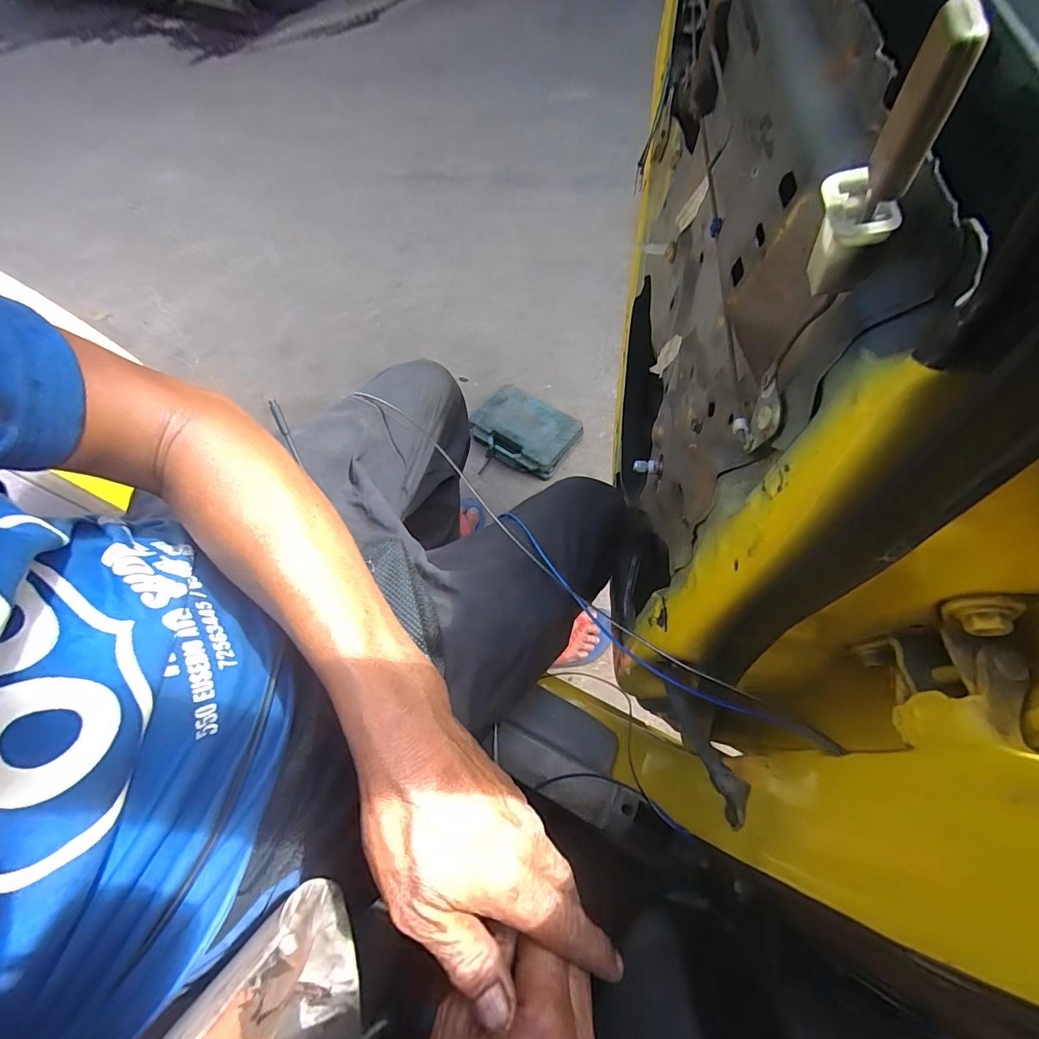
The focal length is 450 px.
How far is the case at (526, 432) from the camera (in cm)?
112.7
